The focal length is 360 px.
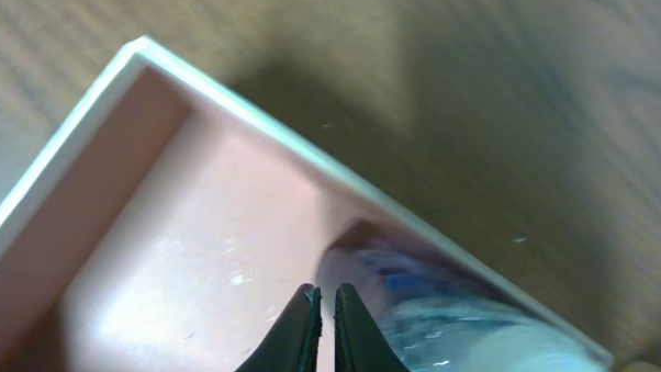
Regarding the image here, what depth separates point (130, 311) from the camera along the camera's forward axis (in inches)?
7.08

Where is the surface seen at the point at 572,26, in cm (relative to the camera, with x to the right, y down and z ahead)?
(16.0, -10.5, 23.5)

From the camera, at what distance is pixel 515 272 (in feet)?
0.754

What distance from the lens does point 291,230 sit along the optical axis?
19.7 centimetres

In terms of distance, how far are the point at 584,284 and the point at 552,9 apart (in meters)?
0.184

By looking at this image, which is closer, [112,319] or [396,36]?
[112,319]

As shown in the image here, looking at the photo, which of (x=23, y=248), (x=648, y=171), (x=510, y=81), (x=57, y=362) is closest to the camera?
(x=23, y=248)

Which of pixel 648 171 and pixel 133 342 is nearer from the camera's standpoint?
pixel 133 342

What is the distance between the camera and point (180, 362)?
0.609ft

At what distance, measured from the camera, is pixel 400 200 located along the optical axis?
0.211 meters

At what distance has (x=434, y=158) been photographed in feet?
0.708

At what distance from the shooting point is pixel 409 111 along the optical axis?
21.2 centimetres

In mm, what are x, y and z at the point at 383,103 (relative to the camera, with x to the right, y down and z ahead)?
(31, -48, 208)

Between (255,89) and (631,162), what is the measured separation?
25.8cm

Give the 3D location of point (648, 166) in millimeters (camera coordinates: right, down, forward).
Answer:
(222, -14, 250)

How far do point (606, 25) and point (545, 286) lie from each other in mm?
181

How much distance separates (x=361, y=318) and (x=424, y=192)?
150mm

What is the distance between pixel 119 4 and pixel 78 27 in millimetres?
23

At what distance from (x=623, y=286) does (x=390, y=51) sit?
0.744 ft

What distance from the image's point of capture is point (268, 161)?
7.60 inches

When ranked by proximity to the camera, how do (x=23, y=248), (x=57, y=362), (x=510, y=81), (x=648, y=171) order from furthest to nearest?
(x=648, y=171) > (x=510, y=81) > (x=57, y=362) > (x=23, y=248)

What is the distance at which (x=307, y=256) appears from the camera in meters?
0.199

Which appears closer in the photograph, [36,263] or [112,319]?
[36,263]
